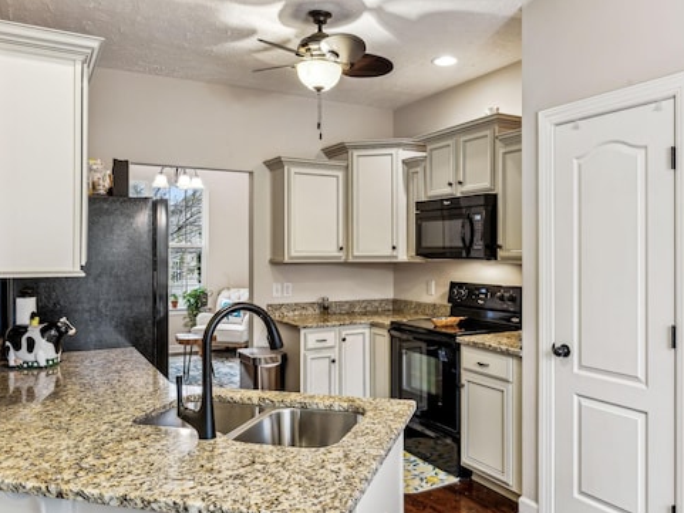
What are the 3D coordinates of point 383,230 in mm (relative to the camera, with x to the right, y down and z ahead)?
(328, -202, 4385)

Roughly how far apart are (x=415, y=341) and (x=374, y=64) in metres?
1.78

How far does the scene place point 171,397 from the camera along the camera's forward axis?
2016 millimetres

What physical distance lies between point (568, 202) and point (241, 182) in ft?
20.5

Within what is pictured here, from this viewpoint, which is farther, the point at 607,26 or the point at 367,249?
the point at 367,249

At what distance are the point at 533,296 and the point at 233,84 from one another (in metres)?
2.83

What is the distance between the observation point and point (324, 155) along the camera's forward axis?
15.6 feet

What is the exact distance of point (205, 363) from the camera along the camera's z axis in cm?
154

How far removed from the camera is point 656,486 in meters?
2.18

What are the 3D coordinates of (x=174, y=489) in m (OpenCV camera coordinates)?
(-0.36, 0.50, 1.21)

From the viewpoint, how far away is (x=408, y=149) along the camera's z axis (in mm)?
4331

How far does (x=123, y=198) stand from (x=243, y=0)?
4.23 feet

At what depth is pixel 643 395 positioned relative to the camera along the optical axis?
7.30ft

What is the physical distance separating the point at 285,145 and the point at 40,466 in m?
3.53

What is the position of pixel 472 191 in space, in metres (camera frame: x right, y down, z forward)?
(0.86, -0.43, 3.62)

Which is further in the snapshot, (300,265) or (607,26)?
(300,265)

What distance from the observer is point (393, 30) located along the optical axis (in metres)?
3.22

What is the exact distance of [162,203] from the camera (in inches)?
132

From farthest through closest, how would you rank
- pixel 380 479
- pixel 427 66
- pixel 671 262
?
pixel 427 66 > pixel 671 262 > pixel 380 479

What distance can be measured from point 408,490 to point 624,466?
1272 millimetres

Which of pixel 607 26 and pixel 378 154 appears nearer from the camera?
pixel 607 26

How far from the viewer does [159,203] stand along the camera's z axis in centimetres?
334

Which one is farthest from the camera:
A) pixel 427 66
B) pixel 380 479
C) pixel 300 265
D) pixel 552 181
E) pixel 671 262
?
pixel 300 265
